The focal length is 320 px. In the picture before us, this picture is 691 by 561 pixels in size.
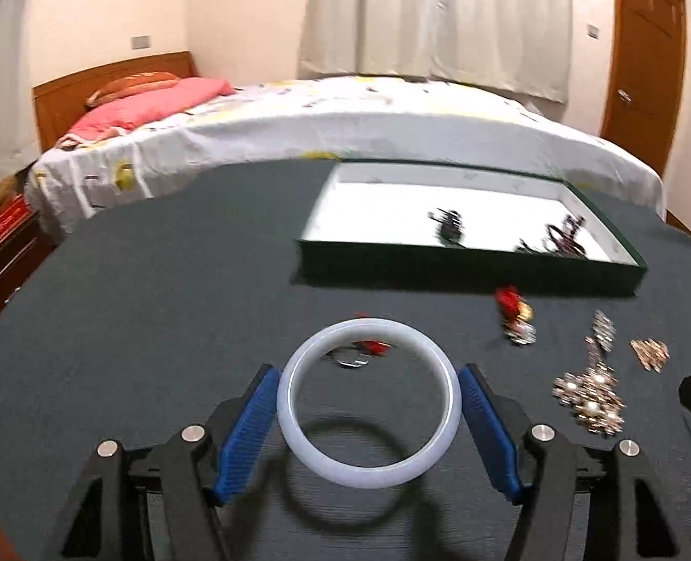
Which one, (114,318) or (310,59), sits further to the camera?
(310,59)

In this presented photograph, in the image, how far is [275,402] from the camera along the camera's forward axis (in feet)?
0.35

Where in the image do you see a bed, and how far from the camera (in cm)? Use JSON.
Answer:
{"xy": [371, 111], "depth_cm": 55.8}

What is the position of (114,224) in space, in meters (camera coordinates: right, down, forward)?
(-0.353, -0.087, 0.386)

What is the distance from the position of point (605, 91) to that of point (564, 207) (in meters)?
2.11

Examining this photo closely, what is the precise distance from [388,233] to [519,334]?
0.16 m

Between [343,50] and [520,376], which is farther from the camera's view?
[343,50]

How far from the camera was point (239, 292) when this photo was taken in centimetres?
24.9

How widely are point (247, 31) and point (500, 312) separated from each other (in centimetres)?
227.1

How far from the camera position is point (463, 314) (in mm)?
219

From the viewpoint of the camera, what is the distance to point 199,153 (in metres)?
0.63

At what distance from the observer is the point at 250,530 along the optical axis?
0.11 metres

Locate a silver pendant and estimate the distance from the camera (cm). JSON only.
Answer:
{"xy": [601, 333], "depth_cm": 18.4}

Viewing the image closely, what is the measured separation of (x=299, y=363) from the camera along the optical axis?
115 mm

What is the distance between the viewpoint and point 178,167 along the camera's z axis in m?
0.65

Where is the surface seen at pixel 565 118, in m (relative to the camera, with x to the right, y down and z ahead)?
(1.435, -1.108, 1.544)

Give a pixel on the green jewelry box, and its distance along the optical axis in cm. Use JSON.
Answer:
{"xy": [469, 269], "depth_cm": 23.1}

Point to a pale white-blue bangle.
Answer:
(369,470)

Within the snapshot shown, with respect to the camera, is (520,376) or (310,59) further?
(310,59)

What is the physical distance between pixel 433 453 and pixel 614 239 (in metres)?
0.33

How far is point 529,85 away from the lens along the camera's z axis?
4.674 ft

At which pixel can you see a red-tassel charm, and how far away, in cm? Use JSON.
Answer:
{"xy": [513, 313], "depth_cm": 20.1}
